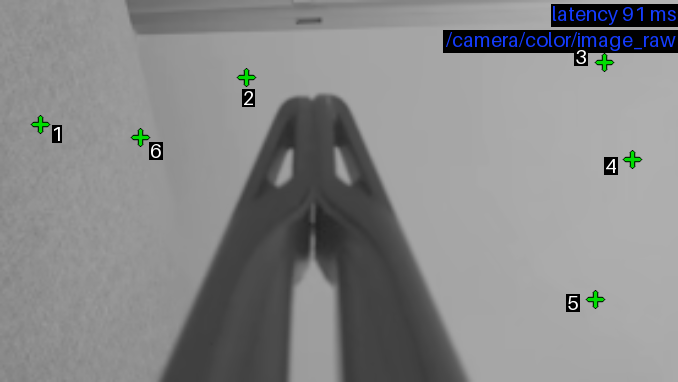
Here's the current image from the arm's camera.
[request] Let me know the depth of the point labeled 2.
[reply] 28.5 inches.
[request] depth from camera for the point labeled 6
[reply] 15.3 inches.
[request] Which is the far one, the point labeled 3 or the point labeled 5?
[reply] The point labeled 5.
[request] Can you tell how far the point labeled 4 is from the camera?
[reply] 33.4 inches.
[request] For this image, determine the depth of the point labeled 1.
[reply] 10.0 inches.
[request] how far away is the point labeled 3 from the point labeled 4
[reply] 7.2 inches.
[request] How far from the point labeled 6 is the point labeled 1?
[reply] 5.3 inches.
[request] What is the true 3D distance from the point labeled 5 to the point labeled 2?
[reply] 28.9 inches.
